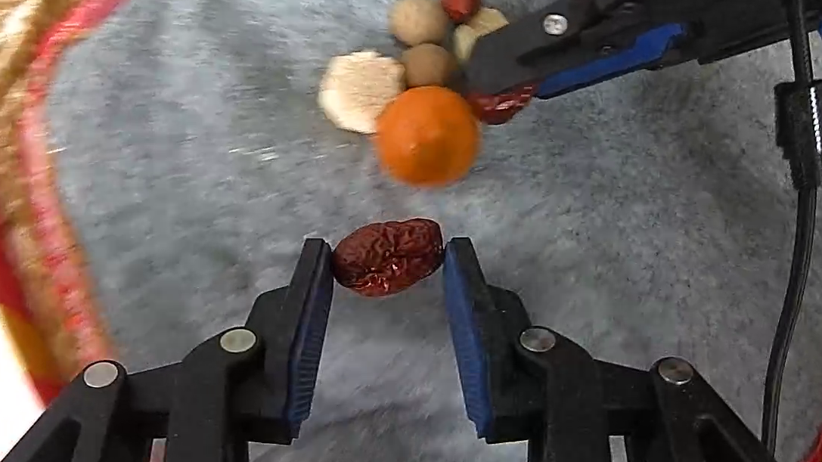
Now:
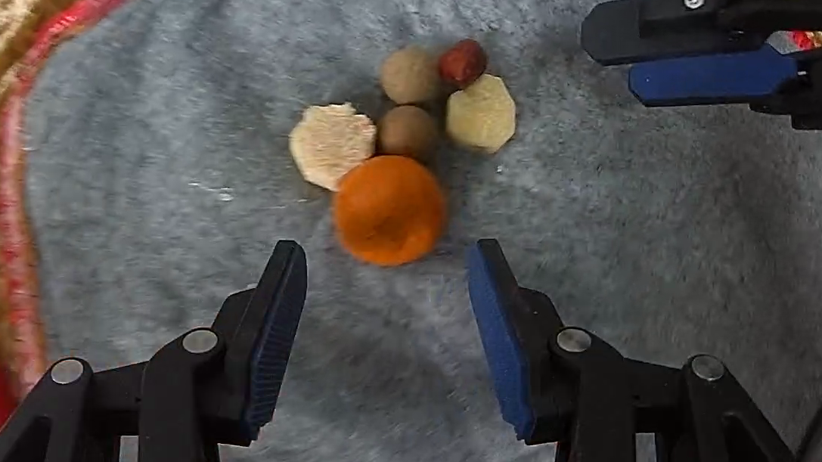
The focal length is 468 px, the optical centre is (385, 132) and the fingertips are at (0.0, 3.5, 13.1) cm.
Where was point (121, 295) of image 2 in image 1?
[180, 274]
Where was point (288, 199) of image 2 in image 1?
[328, 148]
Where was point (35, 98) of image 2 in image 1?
[52, 103]
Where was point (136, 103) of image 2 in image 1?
[161, 88]
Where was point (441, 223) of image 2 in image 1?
[476, 143]
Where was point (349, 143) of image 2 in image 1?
[380, 83]
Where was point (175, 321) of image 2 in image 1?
[240, 288]
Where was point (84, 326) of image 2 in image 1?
[146, 314]
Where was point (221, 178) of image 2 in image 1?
[260, 139]
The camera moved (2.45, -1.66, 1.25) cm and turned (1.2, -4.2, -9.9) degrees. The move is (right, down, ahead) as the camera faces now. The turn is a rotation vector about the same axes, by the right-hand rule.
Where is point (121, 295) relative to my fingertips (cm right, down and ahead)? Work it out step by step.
Same point in image 1: (180, 274)
Lens distortion: too large to triangulate
Estimated depth ≈ 13.6 cm
Right of the camera ≈ -9.1 cm
Down from the camera ≈ 5.6 cm
From the fingertips = (right, down, depth) - fingertips = (-9.1, 5.6, 13.6) - (0.0, 3.5, 13.1) = (-9.1, 2.1, 0.5) cm
Is that point where the fingertips would close? no
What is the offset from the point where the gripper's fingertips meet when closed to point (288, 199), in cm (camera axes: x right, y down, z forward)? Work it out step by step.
Same point in image 1: (328, 148)
Lens distortion: small
With the camera's turn undone = (328, 148) rotated by (-1.2, 4.2, 9.9) degrees = (360, 151)
Disparity in x = 360 - 288 = 72 px
Pixels from centre = 360 - 385 = -25 px
Depth = (focal length * move right - pixels from centre * move ahead) / disparity = (468 * 2.45 - (-25) * 1.25) / 72 = (1146.6 - (-31.25)) / 72 = 1177.85 / 72 = 16.4 cm
Right of the camera = (x - centre x) * depth / focal length = (288 - 385) * 16.4 / 468 = -3.4 cm
Down from the camera = (y - centre y) * depth / focal length = (199 - 132) * 16.4 / 468 = 2.3 cm
From the fingertips = (right, down, depth) - fingertips = (-3.4, 2.3, 16.4) - (0.0, 3.5, 13.1) = (-3.4, -1.2, 3.3) cm
Is that point where the fingertips would close? no
